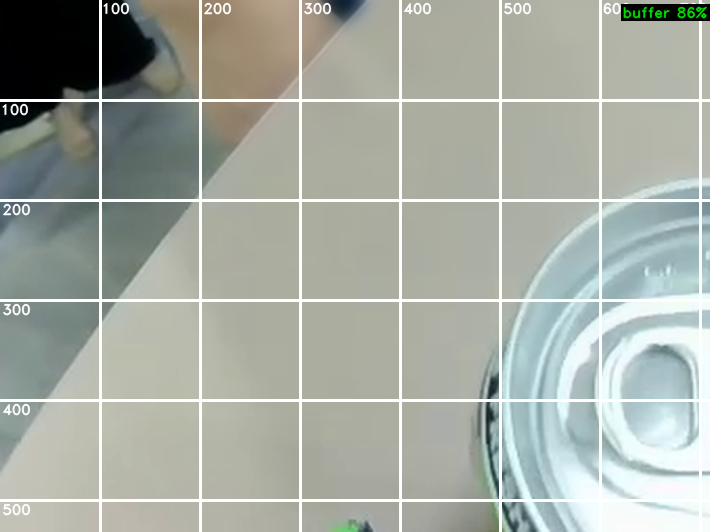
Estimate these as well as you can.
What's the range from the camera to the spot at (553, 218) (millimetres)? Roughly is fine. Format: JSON {"estimate_mm": 227}
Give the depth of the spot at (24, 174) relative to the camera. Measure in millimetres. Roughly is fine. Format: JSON {"estimate_mm": 1548}
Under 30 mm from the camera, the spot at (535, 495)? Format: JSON {"estimate": false}
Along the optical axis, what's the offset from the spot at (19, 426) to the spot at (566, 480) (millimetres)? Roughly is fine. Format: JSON {"estimate_mm": -1170}
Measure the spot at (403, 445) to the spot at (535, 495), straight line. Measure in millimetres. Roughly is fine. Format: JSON {"estimate_mm": 136}
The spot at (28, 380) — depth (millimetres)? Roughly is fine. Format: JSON {"estimate_mm": 1280}
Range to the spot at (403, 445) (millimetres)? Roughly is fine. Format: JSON {"estimate_mm": 199}
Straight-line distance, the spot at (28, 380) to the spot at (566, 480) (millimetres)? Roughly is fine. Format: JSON {"estimate_mm": 1372}
